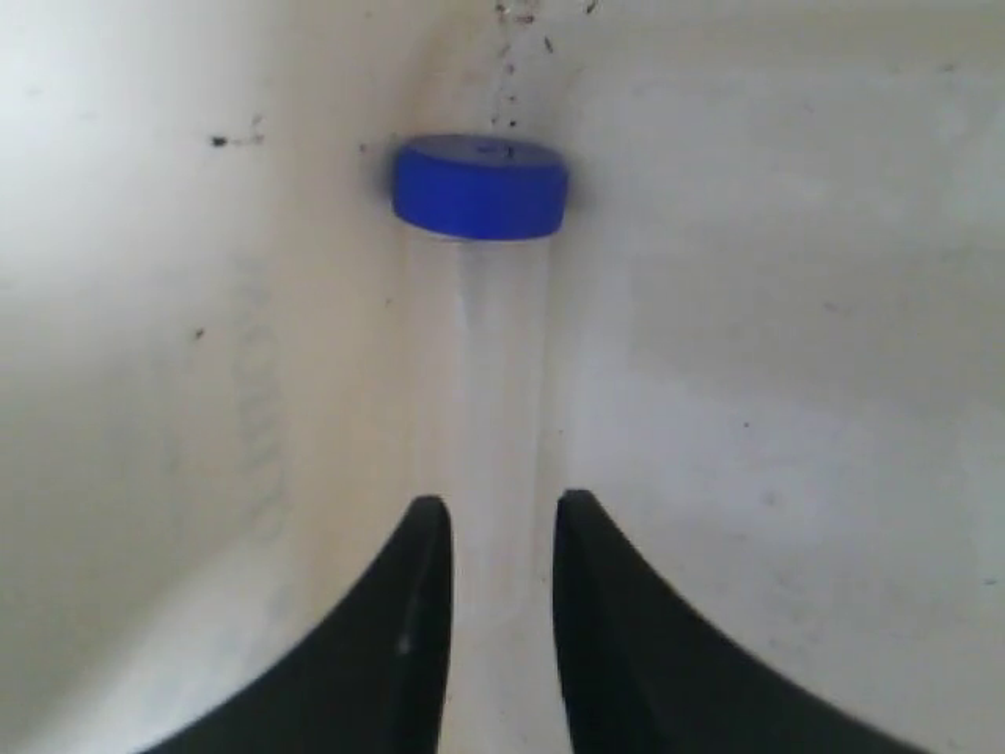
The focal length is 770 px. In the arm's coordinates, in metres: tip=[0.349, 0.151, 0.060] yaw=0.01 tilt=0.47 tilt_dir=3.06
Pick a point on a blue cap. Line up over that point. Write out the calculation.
Blue cap: pixel (478, 186)
Going straight down, the gripper lands at: (612, 421)
Gap right in the picture: about -0.019 m
Gap up in the picture: about 0.052 m
Picture right, in the arm's axes = (cos(yaw), sin(yaw)) = (cos(0.01), sin(0.01)) = (1.000, 0.010)
Picture up, in the arm's axes = (-sin(yaw), cos(yaw)) = (-0.010, 1.000)
Move = gap right * picture right + gap up * picture up = -0.019 * (1.000, 0.010) + 0.052 * (-0.010, 1.000) = (-0.020, 0.052) m
New position = tip + move = (0.349, 0.151) + (-0.020, 0.052) = (0.329, 0.203) m
Length of the move = sqrt((-0.020)^2 + 0.052^2) = 0.056 m
Lined up before moving (within 0.02 m)? 0.056 >= 0.02, so no
